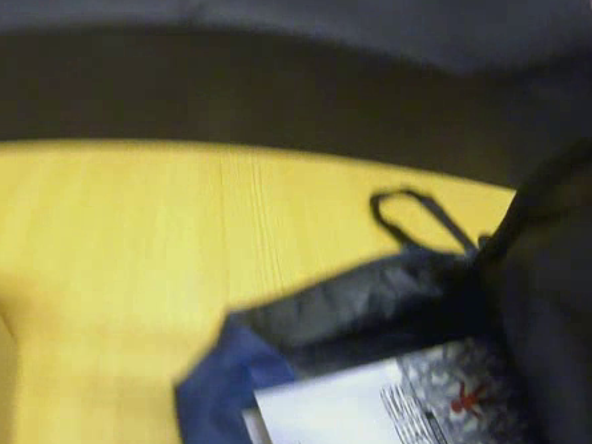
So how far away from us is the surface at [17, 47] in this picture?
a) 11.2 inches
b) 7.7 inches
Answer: a)
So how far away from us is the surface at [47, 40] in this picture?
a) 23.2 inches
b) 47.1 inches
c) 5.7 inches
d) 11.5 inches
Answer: d)
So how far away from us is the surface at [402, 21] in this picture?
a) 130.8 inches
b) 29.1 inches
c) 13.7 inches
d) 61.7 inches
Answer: c)
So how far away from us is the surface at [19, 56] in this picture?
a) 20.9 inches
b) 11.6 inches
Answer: b)
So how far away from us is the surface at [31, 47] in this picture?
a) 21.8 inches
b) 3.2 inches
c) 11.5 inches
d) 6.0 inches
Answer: c)
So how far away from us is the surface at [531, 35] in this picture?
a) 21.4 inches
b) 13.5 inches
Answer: b)
